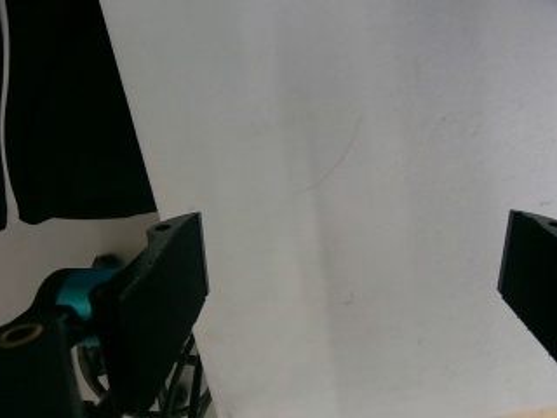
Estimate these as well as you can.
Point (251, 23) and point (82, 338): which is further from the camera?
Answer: Point (251, 23)
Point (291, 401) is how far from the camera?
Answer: 248 mm
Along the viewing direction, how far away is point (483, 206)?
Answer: 209 mm
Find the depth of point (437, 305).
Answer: 225 mm
